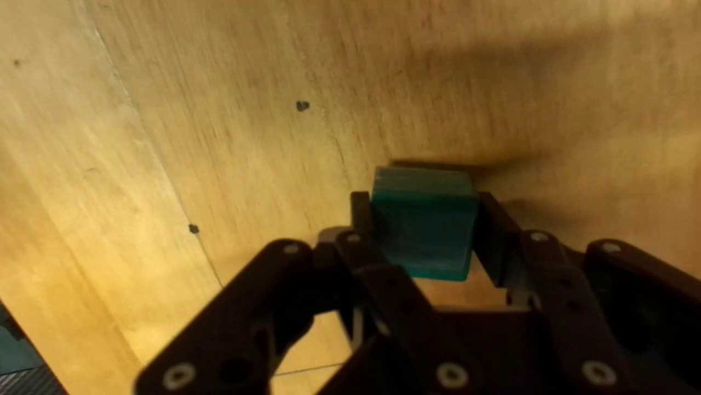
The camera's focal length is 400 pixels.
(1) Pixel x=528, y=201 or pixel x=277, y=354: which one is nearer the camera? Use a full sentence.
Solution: Weighing pixel x=528, y=201 against pixel x=277, y=354 for camera distance, the nearer is pixel x=277, y=354.
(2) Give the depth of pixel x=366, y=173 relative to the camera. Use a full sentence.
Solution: From where the picture was taken, pixel x=366, y=173 is about 8.3 inches away.
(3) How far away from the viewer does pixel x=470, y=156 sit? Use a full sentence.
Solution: From where the picture was taken, pixel x=470, y=156 is about 7.9 inches away.
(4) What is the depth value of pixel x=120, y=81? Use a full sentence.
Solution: The camera depth at pixel x=120, y=81 is 8.4 inches.
